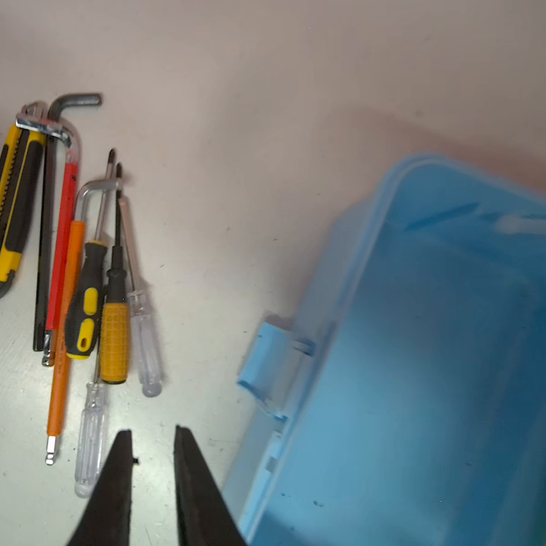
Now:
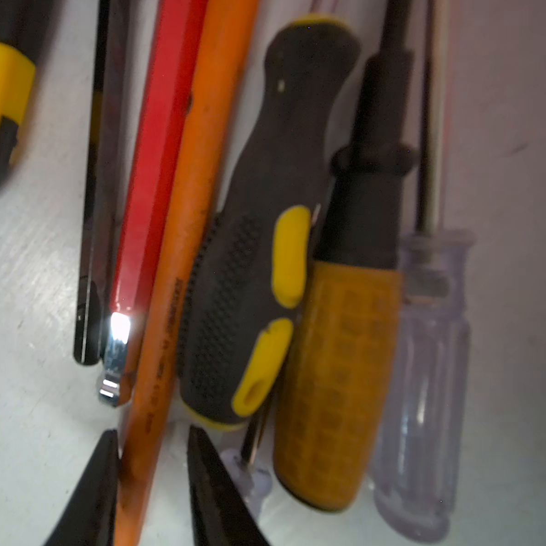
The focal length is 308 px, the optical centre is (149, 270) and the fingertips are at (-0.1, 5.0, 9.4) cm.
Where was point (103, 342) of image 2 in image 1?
[43, 342]
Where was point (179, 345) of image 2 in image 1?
[65, 335]
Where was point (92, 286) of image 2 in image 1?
[39, 324]
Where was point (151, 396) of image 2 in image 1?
[60, 358]
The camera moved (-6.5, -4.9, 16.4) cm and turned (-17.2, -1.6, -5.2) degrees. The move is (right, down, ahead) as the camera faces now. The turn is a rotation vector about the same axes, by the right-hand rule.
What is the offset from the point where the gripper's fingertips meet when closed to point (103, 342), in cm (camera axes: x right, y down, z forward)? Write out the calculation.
In image 1: (43, 342)
Lens distortion: small
Without the rotation = (43, 342) rotated by (17.2, 1.6, 5.2) degrees = (53, 239)
Shift in y = 239 - 342 = -103 px
Pixels from centre = 239 - 270 = -31 px
Depth = (focal length × move down - pixels from centre × move ahead) / shift = (308 × (-4.9) - (-31) × 16.4) / (-103) = (-1509.2 - (-508.4)) / (-103) = -1000.8 / (-103) = 9.7 cm
Right of the camera ≈ -1.4 cm
Down from the camera ≈ 2.1 cm
Offset = (right, down, depth) - fingertips = (-1.4, 2.1, 9.7) - (-0.1, 5.0, 9.4) = (-1.3, -2.9, 0.3) cm
Is that point where the fingertips would close? no
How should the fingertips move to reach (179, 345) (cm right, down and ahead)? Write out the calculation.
In image 1: (65, 335)
Lens distortion: small
Without the rotation = (65, 335) rotated by (17.2, 1.6, 5.2) degrees = (74, 234)
Shift in y = 234 - 345 = -111 px
Pixels from centre = 234 - 270 = -36 px
Depth = (focal length × move down - pixels from centre × move ahead) / shift = (308 × (-4.9) - (-36) × 16.4) / (-111) = (-1509.2 - (-590.4)) / (-111) = -918.8 / (-111) = 8.3 cm
Right of the camera = (x - centre x) × depth / focal length = (179 - 149) × 8.3 / 308 = 0.8 cm
Down from the camera = (y - centre y) × depth / focal length = (345 - 270) × 8.3 / 308 = 2.0 cm
Offset = (right, down, depth) - fingertips = (0.8, 2.0, 8.3) - (-0.1, 5.0, 9.4) = (0.9, -3.0, -1.1) cm
Is that point where the fingertips would close? no
